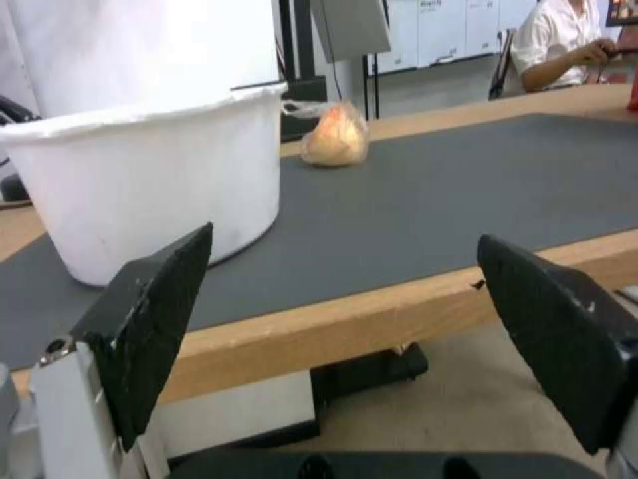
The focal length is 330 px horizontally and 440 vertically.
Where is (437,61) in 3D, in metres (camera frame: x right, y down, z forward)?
(1.072, -1.209, 2.882)

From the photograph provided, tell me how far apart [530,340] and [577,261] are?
0.152 meters

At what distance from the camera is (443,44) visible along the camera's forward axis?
9.366 feet

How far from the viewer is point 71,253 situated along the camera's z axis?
237mm

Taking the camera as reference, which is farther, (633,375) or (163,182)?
(163,182)

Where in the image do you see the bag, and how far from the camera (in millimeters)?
(336, 136), 432 millimeters

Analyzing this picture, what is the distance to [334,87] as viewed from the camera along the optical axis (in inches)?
114.06

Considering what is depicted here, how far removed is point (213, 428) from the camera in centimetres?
107.4

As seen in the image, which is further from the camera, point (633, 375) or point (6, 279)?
point (6, 279)

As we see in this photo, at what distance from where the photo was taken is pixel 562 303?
82 millimetres

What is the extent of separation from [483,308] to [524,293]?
115 mm

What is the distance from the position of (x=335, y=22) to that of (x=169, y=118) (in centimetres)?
189.9

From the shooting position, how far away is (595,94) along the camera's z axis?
2.328 ft

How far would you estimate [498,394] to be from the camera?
114.0 centimetres

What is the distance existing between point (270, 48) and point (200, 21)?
0.524ft

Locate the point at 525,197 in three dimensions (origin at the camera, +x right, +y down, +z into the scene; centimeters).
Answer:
(18.7, -2.9, 28.9)

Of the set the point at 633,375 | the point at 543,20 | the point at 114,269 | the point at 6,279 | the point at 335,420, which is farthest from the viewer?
the point at 543,20

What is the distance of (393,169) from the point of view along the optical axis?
1.339 feet

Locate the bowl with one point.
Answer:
[153, 179]
